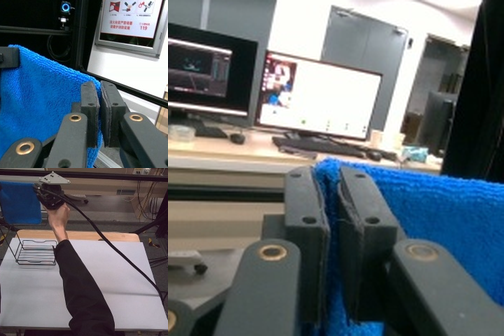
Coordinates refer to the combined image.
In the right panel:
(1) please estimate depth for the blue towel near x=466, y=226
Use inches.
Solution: 6.7 inches.
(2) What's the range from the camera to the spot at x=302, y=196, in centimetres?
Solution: 9.1 centimetres.
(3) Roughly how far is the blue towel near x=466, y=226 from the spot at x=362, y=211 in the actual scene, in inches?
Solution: 4.1 inches.
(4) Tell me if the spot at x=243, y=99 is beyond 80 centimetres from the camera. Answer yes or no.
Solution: Yes.
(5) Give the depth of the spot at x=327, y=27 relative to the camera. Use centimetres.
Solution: 439.5 centimetres.
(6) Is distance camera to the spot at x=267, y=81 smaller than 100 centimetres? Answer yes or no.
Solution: No.
